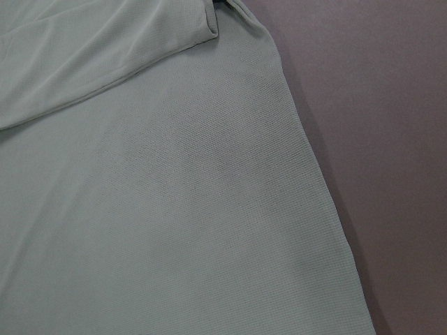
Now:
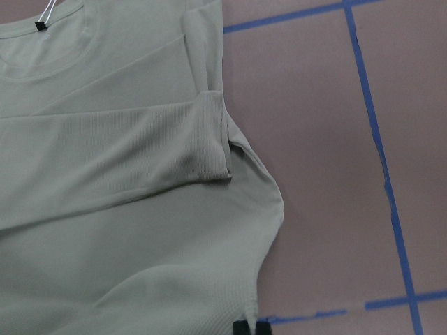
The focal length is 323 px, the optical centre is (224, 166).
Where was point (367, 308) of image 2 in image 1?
out of view
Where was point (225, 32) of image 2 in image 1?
out of view
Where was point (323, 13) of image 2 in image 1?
out of view
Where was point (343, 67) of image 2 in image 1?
out of view
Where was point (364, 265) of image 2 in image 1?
out of view
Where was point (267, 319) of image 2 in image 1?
out of view
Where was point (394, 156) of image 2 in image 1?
out of view
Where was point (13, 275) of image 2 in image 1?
out of view
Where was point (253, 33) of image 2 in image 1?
out of view
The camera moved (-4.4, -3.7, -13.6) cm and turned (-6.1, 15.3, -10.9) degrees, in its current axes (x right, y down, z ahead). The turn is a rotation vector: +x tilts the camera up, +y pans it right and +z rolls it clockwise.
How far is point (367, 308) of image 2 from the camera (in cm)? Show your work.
Same point in image 1: out of view, so can't triangulate
Depth ~ 40.7 cm
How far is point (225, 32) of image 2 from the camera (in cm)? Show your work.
Same point in image 1: out of view, so can't triangulate
Depth ~ 45.9 cm
